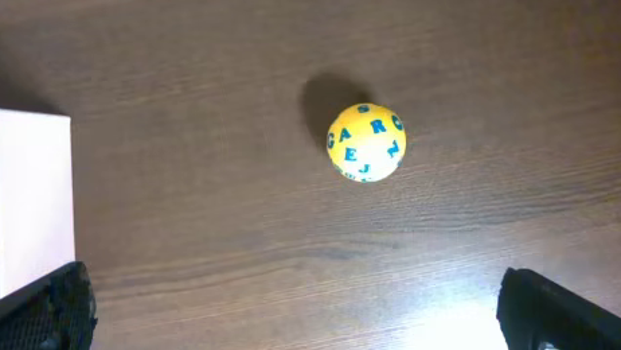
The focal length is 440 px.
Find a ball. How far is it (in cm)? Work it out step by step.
Position in the image: (367, 129)
Edges: (327, 143), (405, 143)
Apparent span = 405 - 327 = 78 px
Real span ≈ 6.3 cm
Distance from the camera = focal length × real span / apparent span = 440 × 6.3 / 78 = 35.5 cm
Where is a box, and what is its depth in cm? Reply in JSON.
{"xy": [32, 189], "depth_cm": 33.7}
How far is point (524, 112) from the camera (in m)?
0.41
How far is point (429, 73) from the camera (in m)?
0.41
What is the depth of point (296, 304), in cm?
39.9
